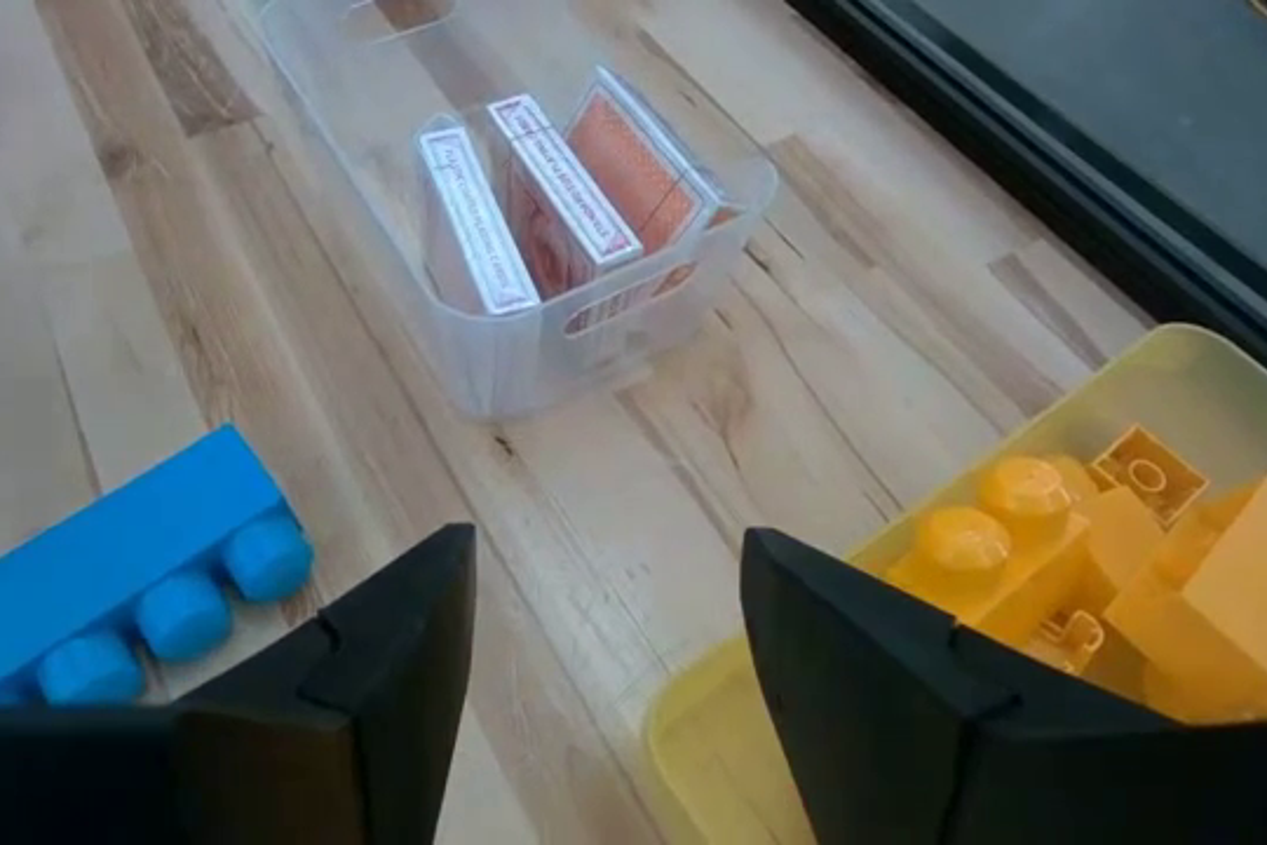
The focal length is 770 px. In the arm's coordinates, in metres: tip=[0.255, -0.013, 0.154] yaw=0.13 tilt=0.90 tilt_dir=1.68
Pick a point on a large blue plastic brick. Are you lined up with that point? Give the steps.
Large blue plastic brick: at (19, 637)
Going straight down, the gripper lands at: (556, 750)
Offset right in the image ≈ -0.169 m
Offset up in the image ≈ 0.025 m
Image right, in the arm's axes = (cos(yaw), sin(yaw)) = (cos(0.13), sin(0.13)) = (0.992, 0.130)
Image up, in the arm's axes = (-sin(yaw), cos(yaw)) = (-0.130, 0.992)
Move = offset right × image right + offset up × image up = -0.169 × (0.992, 0.130) + 0.025 × (-0.130, 0.992) = (-0.171, 0.003) m
New position = tip + move = (0.255, -0.013) + (-0.171, 0.003) = (0.084, -0.010) m
Distance to move = √((-0.171)² + 0.003²) = 0.171 m
Lined up (within 0.02 m)? 0.171 ≥ 0.02, so no
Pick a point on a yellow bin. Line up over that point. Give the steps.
Yellow bin: at (1183, 386)
Going straight down, the gripper lands at: (556, 750)
Offset right in the image ≈ 0.227 m
Offset up in the image ≈ 0.117 m
Image right, in the arm's axes = (cos(yaw), sin(yaw)) = (cos(0.13), sin(0.13)) = (0.992, 0.130)
Image up, in the arm's axes = (-sin(yaw), cos(yaw)) = (-0.130, 0.992)
Move = offset right × image right + offset up × image up = 0.227 × (0.992, 0.130) + 0.117 × (-0.130, 0.992) = (0.210, 0.146) m
New position = tip + move = (0.255, -0.013) + (0.210, 0.146) = (0.465, 0.133) m
Distance to move = √(0.210² + 0.146²) = 0.256 m
Already lined up (within 0.02 m)? 0.256 ≥ 0.02, so no
